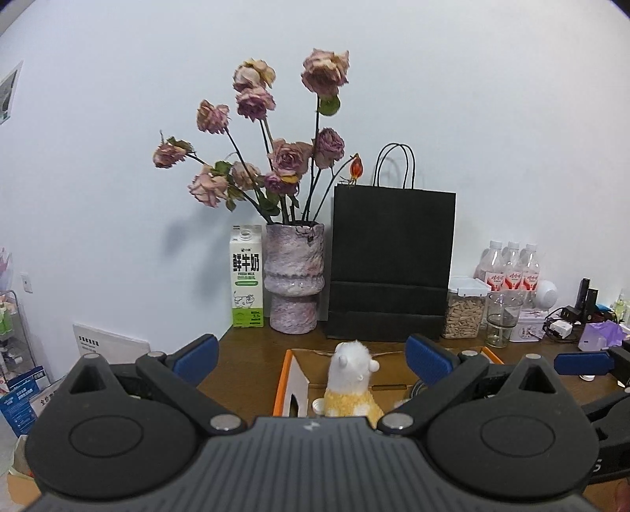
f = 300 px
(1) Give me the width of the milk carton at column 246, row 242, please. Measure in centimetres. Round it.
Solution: 7 centimetres
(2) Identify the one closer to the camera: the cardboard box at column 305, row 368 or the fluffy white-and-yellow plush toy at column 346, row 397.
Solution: The fluffy white-and-yellow plush toy
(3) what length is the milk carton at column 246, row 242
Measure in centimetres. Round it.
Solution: 23 centimetres
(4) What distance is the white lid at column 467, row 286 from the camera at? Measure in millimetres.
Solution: 601 millimetres
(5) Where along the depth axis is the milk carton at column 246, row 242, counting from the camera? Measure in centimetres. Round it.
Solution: 63 centimetres
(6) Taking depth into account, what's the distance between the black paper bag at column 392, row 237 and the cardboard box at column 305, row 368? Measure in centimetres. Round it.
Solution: 31 centimetres
